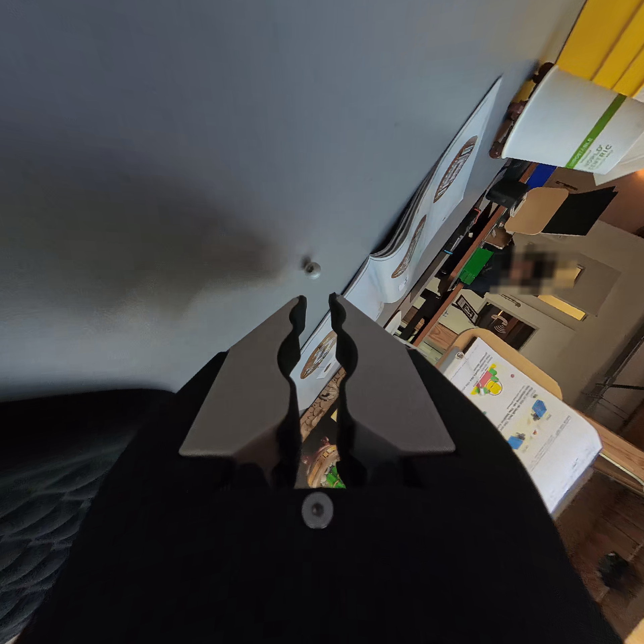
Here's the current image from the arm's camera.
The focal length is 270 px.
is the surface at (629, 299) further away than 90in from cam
Yes

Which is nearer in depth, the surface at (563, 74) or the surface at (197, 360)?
The surface at (197, 360) is nearer the lens.

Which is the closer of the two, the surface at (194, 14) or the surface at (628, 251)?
The closer one is the surface at (194, 14).

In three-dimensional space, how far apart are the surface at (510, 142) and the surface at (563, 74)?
Straight line: 2.7in.

